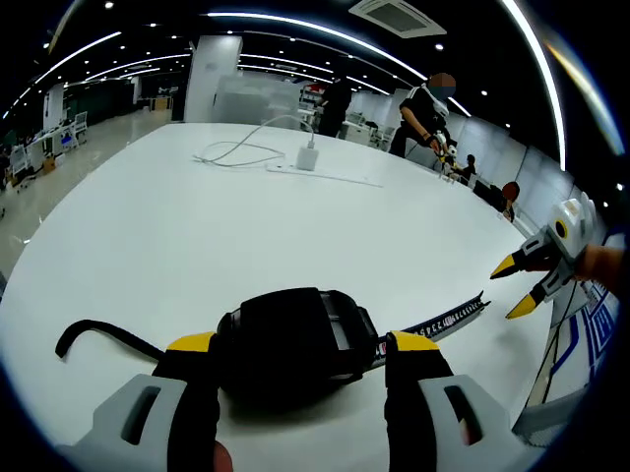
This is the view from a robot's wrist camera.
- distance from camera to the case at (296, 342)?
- 0.073 m from the camera.
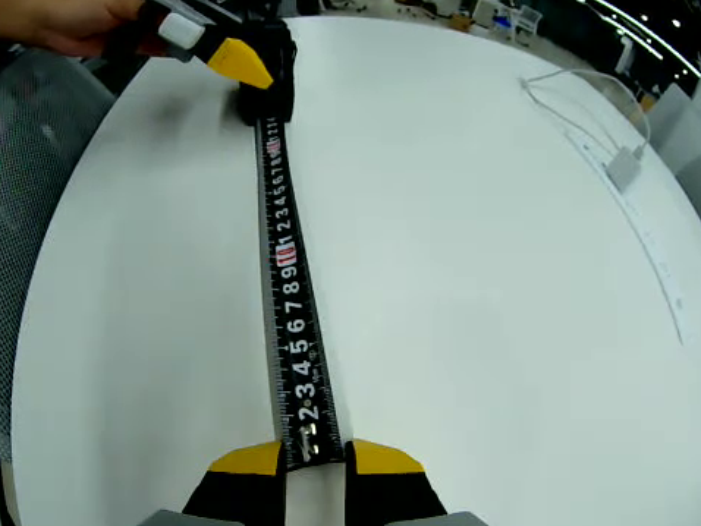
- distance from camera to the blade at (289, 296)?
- 0.146 m from the camera.
